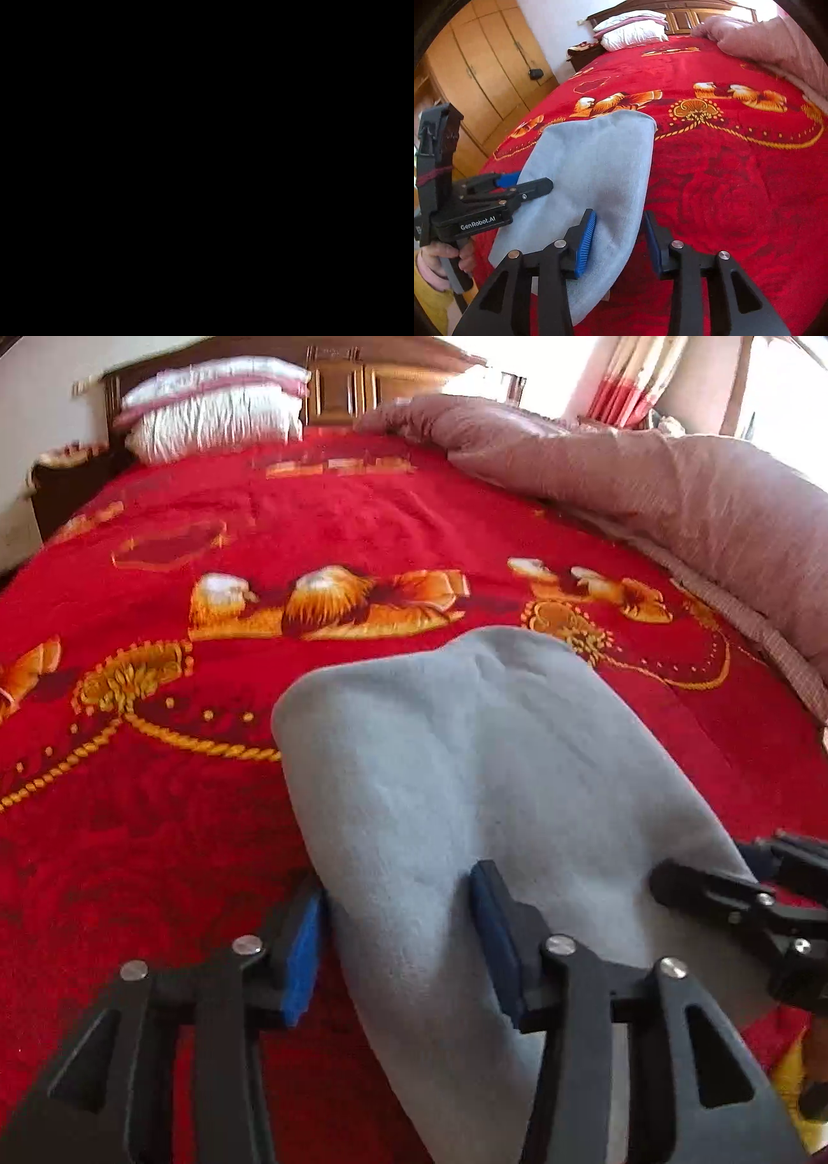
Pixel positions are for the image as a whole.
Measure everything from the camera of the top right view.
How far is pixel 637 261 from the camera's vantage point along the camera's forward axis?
0.111 m

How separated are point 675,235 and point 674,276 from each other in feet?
0.185

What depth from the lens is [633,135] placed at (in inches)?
5.95

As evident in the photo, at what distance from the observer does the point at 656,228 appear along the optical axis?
92 mm

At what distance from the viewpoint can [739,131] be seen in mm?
155

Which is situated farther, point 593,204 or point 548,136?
point 548,136

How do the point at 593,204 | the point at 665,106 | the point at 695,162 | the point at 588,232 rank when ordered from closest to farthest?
the point at 588,232
the point at 593,204
the point at 695,162
the point at 665,106

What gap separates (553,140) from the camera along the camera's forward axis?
0.187 metres

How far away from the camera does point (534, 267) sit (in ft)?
0.196

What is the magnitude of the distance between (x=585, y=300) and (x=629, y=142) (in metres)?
0.136

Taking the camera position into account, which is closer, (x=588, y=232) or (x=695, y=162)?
(x=588, y=232)

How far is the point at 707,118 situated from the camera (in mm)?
186

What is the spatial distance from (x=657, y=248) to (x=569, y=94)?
55.8 cm

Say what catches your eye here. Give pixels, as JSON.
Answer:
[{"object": "wooden headboard", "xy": [685, 15]}, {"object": "wooden wardrobe", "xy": [478, 77]}]

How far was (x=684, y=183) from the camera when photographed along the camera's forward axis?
14.0 centimetres

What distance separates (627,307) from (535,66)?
2.603 m

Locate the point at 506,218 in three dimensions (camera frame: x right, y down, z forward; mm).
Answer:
(-94, 37, 102)

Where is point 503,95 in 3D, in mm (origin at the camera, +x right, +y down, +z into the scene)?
(-1388, -912, 1309)
